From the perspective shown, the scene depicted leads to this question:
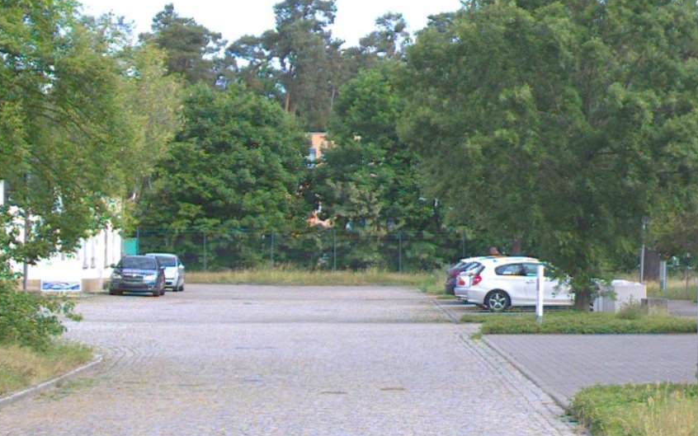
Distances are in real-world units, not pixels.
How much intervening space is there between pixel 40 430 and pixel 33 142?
9.31 meters

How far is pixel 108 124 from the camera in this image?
38416mm

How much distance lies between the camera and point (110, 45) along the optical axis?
37734mm

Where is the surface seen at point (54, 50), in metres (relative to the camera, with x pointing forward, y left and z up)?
(37.19, 3.85, 2.18)

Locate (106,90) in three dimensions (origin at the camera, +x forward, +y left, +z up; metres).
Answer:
(37.98, 3.25, 1.70)

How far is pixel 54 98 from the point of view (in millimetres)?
39442

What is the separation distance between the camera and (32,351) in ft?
123

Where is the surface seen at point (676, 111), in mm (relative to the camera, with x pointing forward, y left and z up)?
(63418, -7378, 2386)

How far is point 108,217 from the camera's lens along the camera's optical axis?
3794cm

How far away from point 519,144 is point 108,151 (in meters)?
26.2

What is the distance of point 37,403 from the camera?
30.9 m

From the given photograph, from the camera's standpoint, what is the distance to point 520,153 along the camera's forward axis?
6411 centimetres

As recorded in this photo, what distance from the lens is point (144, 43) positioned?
38045 mm

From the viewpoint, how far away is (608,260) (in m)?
66.1
